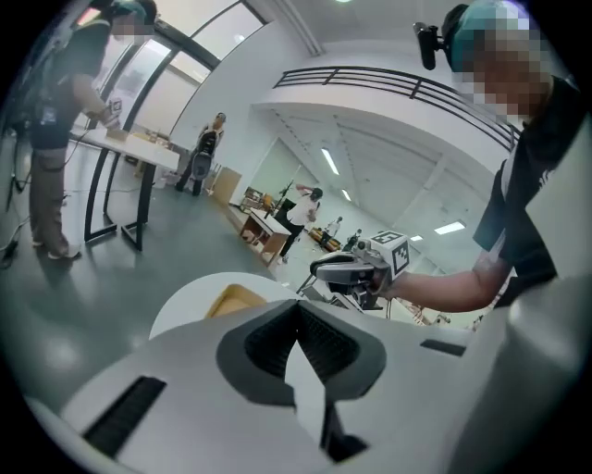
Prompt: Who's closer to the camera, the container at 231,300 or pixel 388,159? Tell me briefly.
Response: The container at 231,300 is the nearer one.

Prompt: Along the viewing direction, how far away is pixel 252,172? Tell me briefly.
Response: About 12.5 feet from the camera.

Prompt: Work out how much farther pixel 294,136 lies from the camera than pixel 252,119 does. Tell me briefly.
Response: Just about 3.5 feet.

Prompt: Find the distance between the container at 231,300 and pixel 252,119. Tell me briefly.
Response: It comes to 13.1 feet.

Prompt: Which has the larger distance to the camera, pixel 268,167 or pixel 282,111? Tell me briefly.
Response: That's pixel 268,167.

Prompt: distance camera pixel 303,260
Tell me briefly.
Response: Somewhere near 12.0 feet.

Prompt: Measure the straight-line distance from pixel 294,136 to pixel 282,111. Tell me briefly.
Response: I get 3.8 feet.

